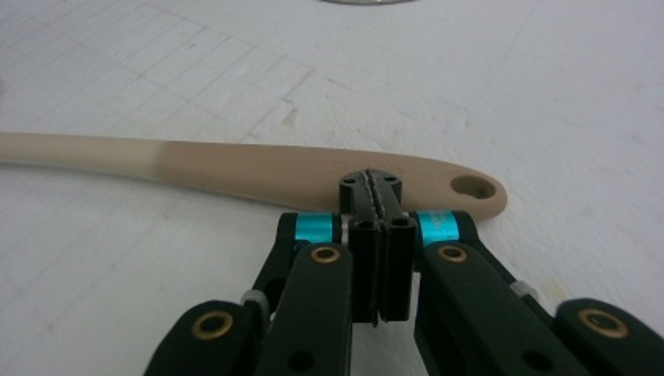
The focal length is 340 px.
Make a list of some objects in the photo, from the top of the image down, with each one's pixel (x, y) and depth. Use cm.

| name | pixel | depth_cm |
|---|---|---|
| beige plastic spatula | [298, 177] | 11.4 |
| round metal object | [445, 253] | 7.9 |
| round metal object | [320, 254] | 7.9 |
| round metal object | [603, 323] | 6.1 |
| round metal object | [202, 329] | 6.1 |

